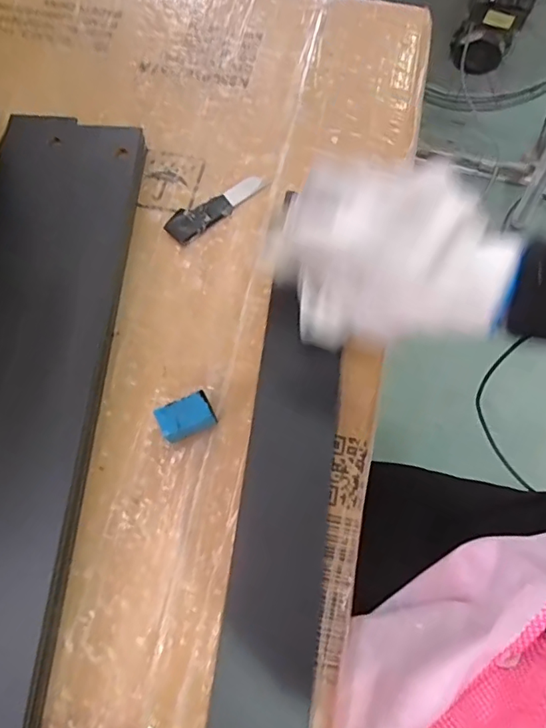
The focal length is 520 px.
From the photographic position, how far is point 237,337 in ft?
1.401

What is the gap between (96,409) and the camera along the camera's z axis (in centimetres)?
40.7

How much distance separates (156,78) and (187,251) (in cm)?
20.1

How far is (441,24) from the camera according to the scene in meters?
1.259

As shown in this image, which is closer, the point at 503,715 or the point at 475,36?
the point at 503,715

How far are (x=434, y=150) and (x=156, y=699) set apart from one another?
4.982ft

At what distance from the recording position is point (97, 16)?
21.33 inches

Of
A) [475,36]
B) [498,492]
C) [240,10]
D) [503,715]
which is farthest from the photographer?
[475,36]

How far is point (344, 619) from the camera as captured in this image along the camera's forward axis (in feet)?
1.152

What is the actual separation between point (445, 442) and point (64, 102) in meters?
0.921

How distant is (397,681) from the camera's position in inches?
15.10

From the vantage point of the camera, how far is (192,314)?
0.435 m

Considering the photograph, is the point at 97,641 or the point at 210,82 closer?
the point at 97,641

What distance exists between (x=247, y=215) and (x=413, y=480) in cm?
29.3

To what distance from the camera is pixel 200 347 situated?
42.4cm

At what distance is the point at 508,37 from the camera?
46.28 inches

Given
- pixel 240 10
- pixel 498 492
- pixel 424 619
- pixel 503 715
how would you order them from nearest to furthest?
pixel 503 715, pixel 424 619, pixel 498 492, pixel 240 10

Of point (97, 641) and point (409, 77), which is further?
point (409, 77)

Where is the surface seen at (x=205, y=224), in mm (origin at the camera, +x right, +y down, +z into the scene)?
(-59, -122, 460)

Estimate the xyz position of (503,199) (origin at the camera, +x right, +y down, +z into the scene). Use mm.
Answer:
(652, -467, 1488)

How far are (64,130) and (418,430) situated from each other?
0.878m

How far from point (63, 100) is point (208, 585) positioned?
0.456 meters

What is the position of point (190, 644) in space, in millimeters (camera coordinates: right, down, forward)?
(-55, 187, 349)
